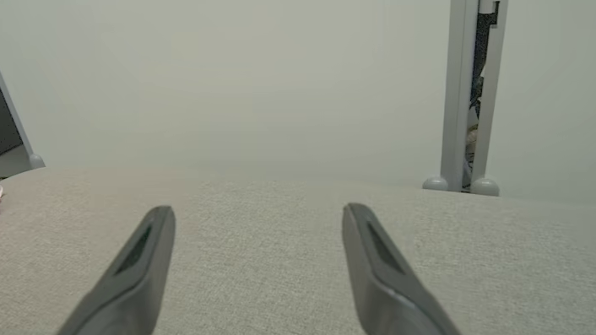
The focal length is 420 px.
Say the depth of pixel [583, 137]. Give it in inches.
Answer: 24.0 in
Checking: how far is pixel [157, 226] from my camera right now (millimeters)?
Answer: 93 mm
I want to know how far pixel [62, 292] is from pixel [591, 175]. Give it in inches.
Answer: 26.8 in
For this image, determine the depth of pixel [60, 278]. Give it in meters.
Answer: 0.313 m
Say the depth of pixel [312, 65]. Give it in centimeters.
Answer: 67.7 cm
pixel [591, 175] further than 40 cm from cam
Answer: yep
